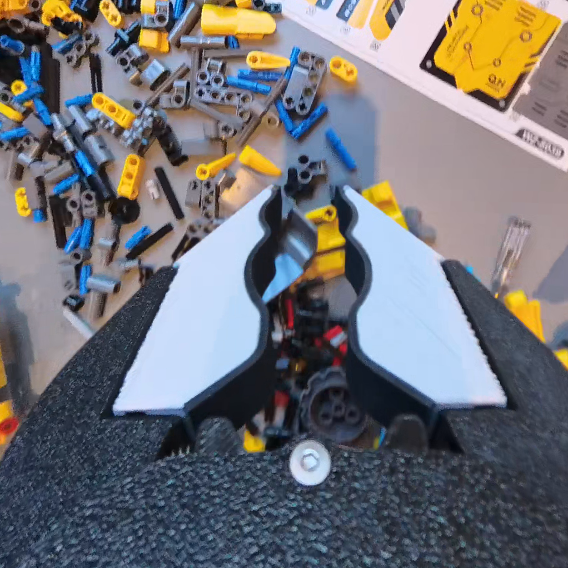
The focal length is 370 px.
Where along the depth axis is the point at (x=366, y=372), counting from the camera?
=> approx. 2.9 in
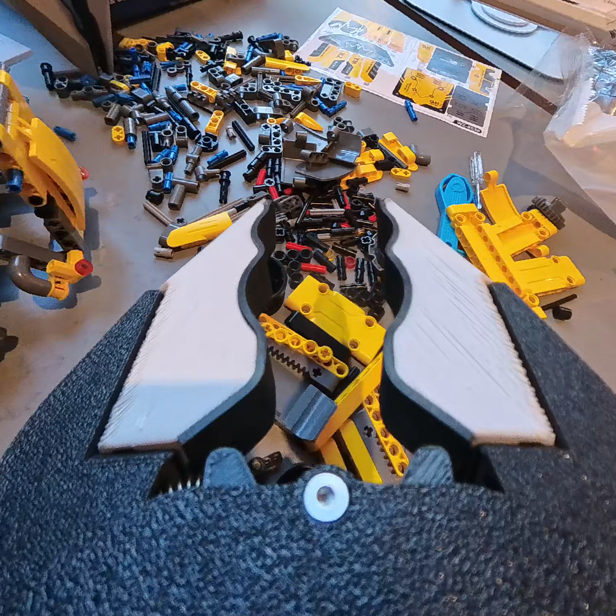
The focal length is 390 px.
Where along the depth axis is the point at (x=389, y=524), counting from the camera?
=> approx. 2.1 in
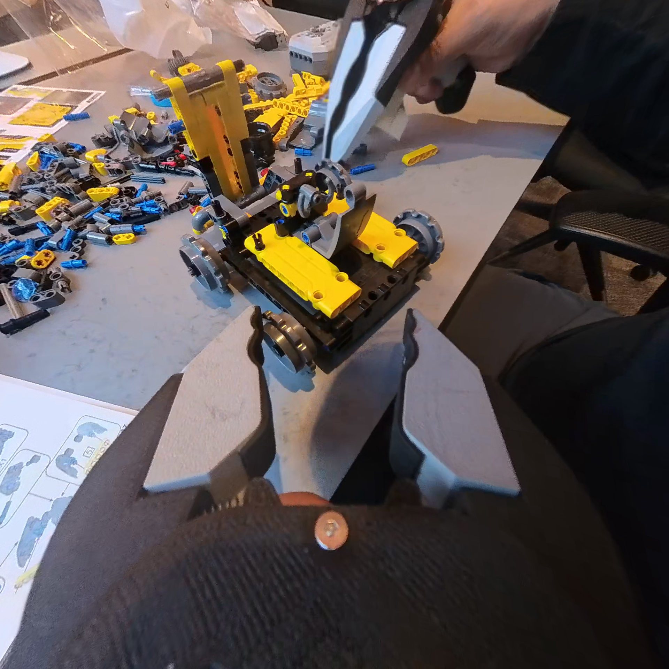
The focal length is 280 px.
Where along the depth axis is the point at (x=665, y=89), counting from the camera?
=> approx. 9.0 in
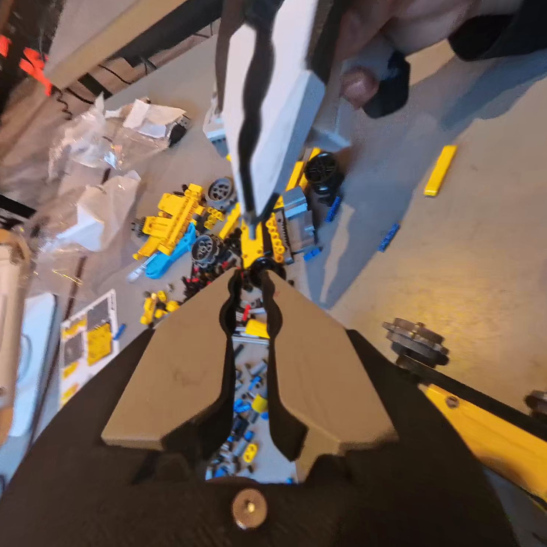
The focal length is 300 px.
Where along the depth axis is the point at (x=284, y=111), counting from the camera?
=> approx. 5.5 in
